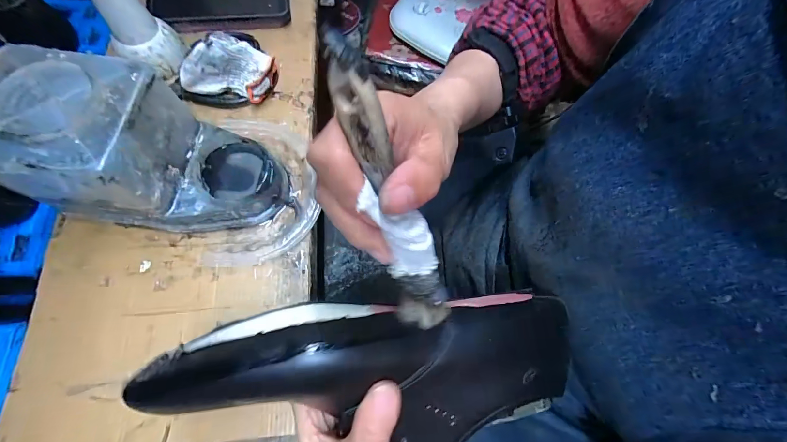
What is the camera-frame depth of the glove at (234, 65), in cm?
34.8
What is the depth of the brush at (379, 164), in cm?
15.8
